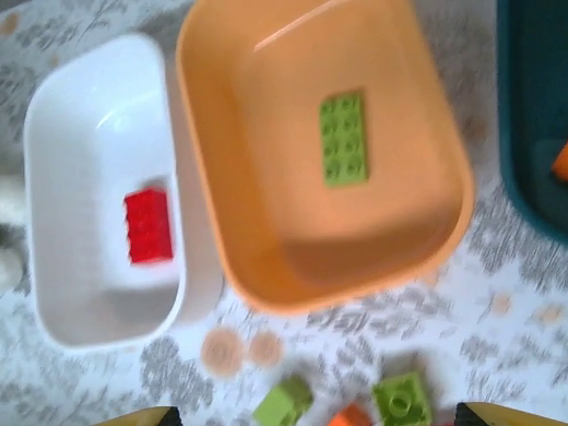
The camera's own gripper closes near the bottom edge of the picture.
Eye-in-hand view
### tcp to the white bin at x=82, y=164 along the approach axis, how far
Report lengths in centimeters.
Approx. 34.0 cm.

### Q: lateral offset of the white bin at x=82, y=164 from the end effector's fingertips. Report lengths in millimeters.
Left 221 mm.

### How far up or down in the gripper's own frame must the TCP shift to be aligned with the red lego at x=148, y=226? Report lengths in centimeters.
Down 5.5 cm.

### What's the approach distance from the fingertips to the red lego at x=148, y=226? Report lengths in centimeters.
Approx. 27.5 cm.

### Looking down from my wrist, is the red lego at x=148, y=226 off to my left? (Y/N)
Y.

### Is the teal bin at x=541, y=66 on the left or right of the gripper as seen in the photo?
Right.

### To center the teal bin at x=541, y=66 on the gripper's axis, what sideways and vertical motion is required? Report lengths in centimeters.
Right 14.6 cm / up 7.1 cm.

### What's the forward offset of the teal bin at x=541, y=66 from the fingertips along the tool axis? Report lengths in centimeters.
Approx. 22.7 cm.

